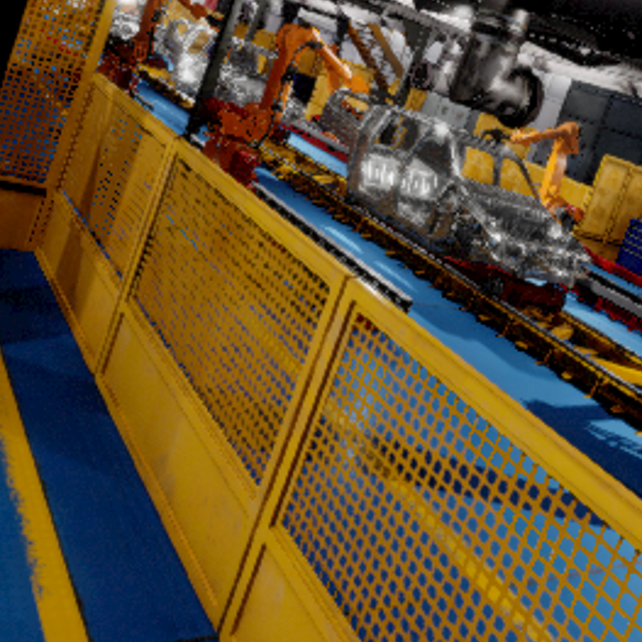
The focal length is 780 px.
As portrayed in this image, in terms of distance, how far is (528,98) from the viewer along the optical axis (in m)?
6.99

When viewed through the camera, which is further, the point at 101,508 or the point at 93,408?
the point at 93,408

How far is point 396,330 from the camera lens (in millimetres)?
2669

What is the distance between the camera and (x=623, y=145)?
80.1 feet

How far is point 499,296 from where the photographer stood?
904 centimetres

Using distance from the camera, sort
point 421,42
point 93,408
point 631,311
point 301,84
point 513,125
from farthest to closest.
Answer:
point 301,84 > point 421,42 > point 631,311 > point 513,125 > point 93,408

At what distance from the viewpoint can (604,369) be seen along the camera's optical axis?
767 cm

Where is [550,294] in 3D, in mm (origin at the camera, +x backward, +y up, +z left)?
(-9478, 376, -2841)

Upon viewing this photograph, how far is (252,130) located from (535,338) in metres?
4.42

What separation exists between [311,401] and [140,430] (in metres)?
1.59

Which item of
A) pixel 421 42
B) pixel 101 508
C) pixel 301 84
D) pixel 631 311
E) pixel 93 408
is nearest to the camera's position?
pixel 101 508

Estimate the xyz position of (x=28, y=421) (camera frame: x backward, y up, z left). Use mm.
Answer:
(-4350, -432, 1436)

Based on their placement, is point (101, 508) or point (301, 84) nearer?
point (101, 508)

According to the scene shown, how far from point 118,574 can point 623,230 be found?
1492 cm

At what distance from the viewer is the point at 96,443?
4.36 meters

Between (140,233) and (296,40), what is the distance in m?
5.66

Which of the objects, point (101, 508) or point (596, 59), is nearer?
point (101, 508)

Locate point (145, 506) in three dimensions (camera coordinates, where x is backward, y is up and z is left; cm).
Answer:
(-401, -79, 78)

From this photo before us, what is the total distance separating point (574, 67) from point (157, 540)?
10288mm

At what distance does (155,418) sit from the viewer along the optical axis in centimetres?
423

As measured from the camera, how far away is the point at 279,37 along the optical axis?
9422 millimetres

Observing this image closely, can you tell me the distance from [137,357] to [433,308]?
4.76 metres

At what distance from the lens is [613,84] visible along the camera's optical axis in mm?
10949
